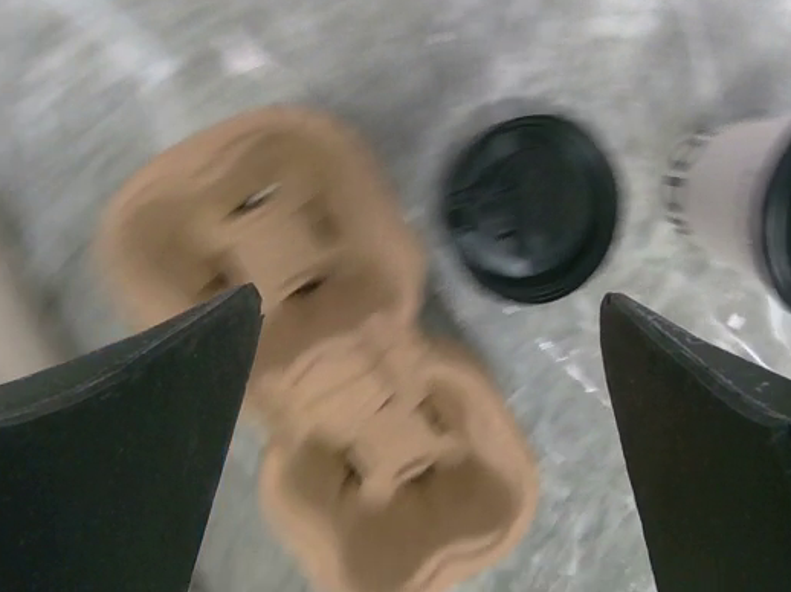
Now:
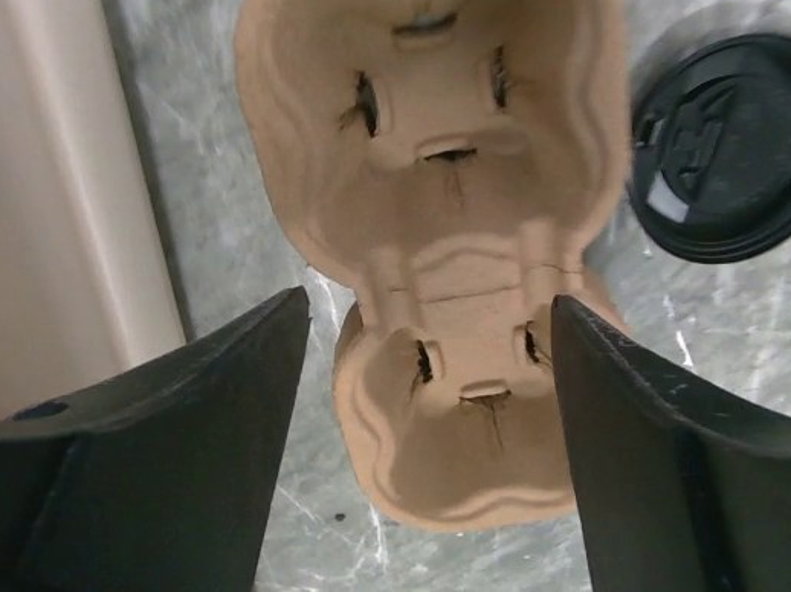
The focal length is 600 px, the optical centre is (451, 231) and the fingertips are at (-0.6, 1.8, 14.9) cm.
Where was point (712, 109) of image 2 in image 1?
[501, 185]
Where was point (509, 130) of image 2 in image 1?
[340, 256]
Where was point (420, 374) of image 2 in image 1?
[352, 475]
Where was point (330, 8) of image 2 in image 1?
[162, 220]
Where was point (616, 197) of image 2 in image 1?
[416, 278]
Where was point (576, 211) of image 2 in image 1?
[394, 298]
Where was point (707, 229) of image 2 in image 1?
[548, 273]
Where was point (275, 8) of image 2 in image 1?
[118, 235]
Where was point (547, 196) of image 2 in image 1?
[372, 294]
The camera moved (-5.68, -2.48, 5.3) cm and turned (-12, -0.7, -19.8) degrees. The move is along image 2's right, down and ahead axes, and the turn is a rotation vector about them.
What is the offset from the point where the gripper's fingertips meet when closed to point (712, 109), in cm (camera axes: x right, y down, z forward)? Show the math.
In image 1: (501, 185)
Lens distortion: small
Without the rotation = (501, 185) rotated by (12, 0.7, 19.8) degrees = (545, 79)
Disparity in x = 545 - 712 = -167 px
Pixels from centre = 545 - 451 = 94 px
Depth = (focal length · move right - pixels from centre · move ahead) / disparity = (600 · (-5.68) - 94 · 5.3) / (-167) = (-3408 - 498.2) / (-167) = -3906.2 / (-167) = 23.4 cm
Right of the camera = (x - centre x) · depth / focal length = (712 - 451) · 23.4 / 600 = 10.2 cm
Down from the camera = (y - centre y) · depth / focal length = (109 - 231) · 23.4 / 600 = -4.8 cm
Offset = (right, down, depth) - fingertips = (10.2, -4.8, 23.4) - (-0.6, 1.8, 14.9) = (10.8, -6.6, 8.5) cm
Would closing now pinch that exact spot? no
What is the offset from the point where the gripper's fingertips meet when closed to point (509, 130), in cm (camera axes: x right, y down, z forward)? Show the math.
In image 1: (340, 256)
Lens distortion: small
Without the rotation = (340, 256) rotated by (12, 0.7, 19.8) degrees = (365, 93)
Disparity in x = 365 - 509 = -144 px
Pixels from centre = 365 - 451 = -86 px
Depth = (focal length · move right - pixels from centre · move ahead) / disparity = (600 · (-5.68) - (-86) · 5.3) / (-144) = (-3408 - (-455.8)) / (-144) = -2952.2 / (-144) = 20.5 cm
Right of the camera = (x - centre x) · depth / focal length = (509 - 451) · 20.5 / 600 = 2.0 cm
Down from the camera = (y - centre y) · depth / focal length = (130 - 231) · 20.5 / 600 = -3.5 cm
Offset = (right, down, depth) - fingertips = (2.0, -3.5, 20.5) - (-0.6, 1.8, 14.9) = (2.6, -5.3, 5.6) cm
Would closing now pinch that exact spot? no
